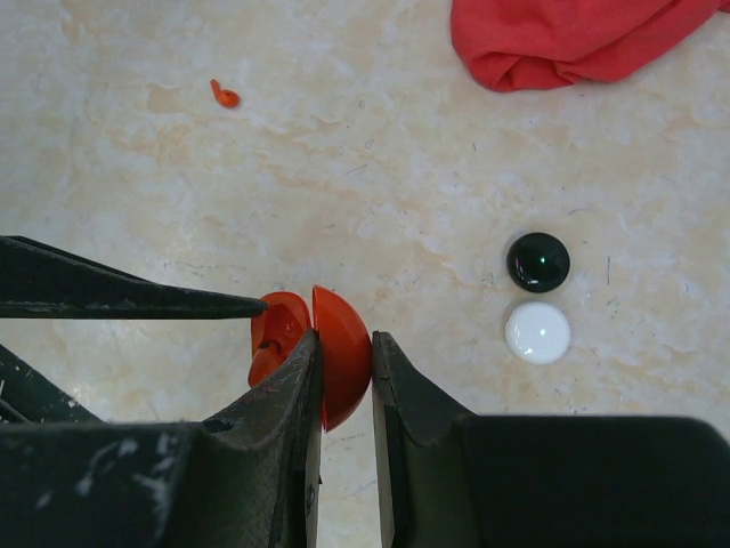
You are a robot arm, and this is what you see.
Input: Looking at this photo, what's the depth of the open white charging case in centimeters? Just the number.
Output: Open white charging case not found.
Input: For this image, determine the depth of the white round case. [centimeters] Just the number.
Output: 34.2
Input: Can you measure the surface at 690,346 to the black round case located at 538,262 in centimeters? Just the number.
Output: 14.5
Input: Please estimate how far the surface at 575,356 lies from the surface at 408,425. [centimeters] Just the number.
Output: 32.9
